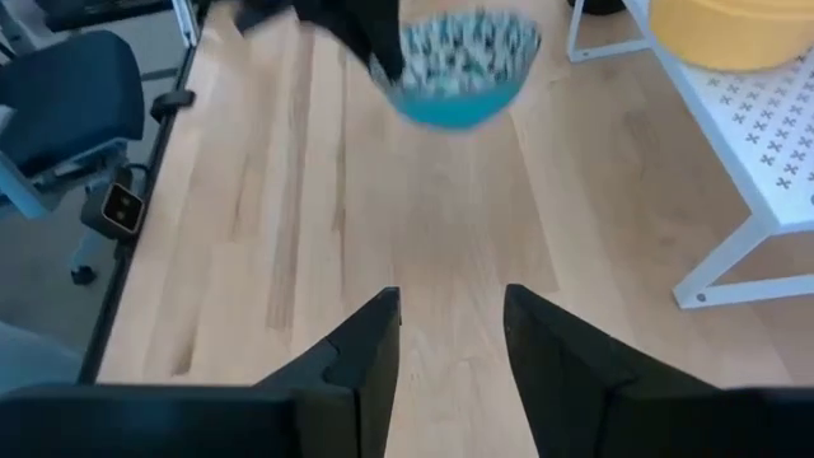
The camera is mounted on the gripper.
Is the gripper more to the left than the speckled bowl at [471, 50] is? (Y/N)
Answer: Y
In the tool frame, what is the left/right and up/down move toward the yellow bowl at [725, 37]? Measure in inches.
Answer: right by 6.7in; up by 3.1in
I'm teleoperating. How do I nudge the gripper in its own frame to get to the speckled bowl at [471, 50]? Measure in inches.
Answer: right by 1.3in; up by 2.9in; forward by 8.9in
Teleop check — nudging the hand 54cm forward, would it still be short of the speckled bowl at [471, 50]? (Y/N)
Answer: N
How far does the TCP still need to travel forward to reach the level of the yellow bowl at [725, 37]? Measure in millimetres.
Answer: approximately 162mm
